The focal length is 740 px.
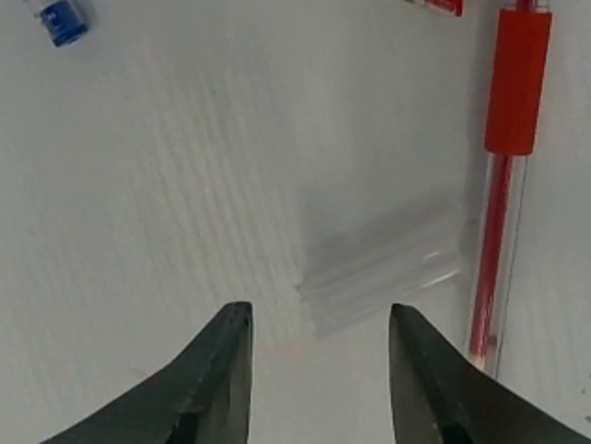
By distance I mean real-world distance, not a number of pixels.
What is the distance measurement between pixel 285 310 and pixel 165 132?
0.172 ft

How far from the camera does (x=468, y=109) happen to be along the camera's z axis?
0.524 feet

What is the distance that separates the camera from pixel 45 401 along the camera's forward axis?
20.7 centimetres

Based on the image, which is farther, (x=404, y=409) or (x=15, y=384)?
(x=15, y=384)

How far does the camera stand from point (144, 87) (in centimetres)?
17.2

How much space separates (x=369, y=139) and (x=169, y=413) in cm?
9.2

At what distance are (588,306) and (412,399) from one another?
0.266ft

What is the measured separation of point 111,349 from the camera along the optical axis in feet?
0.646

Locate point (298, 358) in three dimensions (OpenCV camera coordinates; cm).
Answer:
(0.1, 3.5, 18.8)

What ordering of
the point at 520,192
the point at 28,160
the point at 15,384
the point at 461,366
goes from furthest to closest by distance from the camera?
the point at 15,384
the point at 28,160
the point at 520,192
the point at 461,366

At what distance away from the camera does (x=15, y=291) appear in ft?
0.645

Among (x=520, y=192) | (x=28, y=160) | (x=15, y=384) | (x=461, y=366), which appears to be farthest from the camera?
(x=15, y=384)

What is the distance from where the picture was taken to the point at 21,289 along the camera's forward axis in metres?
0.196

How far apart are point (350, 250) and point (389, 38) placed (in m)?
0.050

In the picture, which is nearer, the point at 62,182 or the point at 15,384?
the point at 62,182

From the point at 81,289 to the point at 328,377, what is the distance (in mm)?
68

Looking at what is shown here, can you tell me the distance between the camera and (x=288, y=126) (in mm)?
169

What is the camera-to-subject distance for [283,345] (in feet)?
0.615

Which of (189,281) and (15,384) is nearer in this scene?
(189,281)

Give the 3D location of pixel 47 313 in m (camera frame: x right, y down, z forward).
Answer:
(-0.066, 0.024, 0.197)

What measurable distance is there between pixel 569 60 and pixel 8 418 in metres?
0.177

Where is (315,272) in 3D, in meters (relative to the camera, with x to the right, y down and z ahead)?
(0.005, 0.012, 0.179)

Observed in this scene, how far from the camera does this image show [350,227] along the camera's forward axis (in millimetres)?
174
